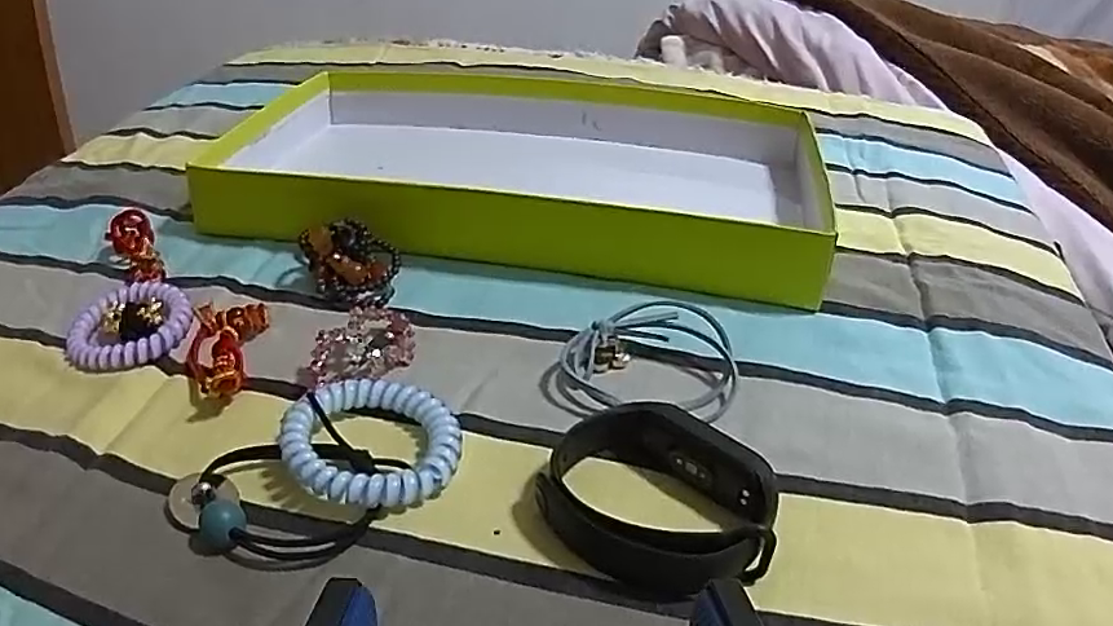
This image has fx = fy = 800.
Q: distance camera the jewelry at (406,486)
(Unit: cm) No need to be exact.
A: The depth is 21 centimeters.
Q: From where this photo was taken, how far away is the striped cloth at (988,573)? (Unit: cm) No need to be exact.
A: Estimated at 20 centimeters.
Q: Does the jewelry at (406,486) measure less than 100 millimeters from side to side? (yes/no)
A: yes
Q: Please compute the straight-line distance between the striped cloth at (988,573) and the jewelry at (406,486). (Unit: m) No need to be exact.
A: It comes to 0.17 meters.
